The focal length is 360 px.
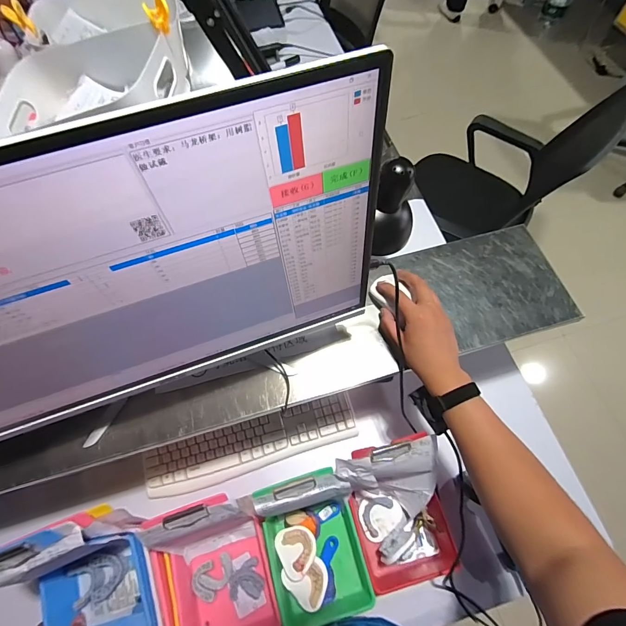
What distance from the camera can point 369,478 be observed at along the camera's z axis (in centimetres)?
56.5

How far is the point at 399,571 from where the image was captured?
0.617 m

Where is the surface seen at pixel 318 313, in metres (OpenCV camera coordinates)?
(0.007, 0.001, 0.457)

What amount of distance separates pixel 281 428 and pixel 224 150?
0.579m

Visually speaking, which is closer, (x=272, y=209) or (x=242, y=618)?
(x=272, y=209)

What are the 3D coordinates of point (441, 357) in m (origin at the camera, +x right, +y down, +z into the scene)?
(0.182, 0.062, 0.502)

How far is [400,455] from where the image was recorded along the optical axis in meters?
0.557

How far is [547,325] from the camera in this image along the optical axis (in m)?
0.569

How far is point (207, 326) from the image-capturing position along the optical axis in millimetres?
824

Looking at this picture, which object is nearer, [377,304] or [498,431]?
[498,431]

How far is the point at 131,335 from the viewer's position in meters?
0.729

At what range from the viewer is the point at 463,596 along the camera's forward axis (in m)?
0.601

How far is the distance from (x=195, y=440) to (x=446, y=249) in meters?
0.595

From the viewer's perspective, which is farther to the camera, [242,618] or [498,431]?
[242,618]

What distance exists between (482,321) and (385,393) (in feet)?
0.874

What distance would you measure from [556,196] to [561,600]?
2.294m

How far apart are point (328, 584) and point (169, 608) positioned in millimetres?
253

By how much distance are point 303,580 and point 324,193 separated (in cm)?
61.9

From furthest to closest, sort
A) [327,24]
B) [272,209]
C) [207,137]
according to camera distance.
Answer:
[327,24] > [272,209] > [207,137]

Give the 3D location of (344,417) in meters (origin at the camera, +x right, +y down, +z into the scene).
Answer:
(0.064, 0.209, 0.716)

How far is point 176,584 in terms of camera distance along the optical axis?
57.4 centimetres

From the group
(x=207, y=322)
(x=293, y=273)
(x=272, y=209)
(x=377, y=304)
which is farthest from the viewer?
(x=207, y=322)

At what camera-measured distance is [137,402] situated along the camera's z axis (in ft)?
1.708
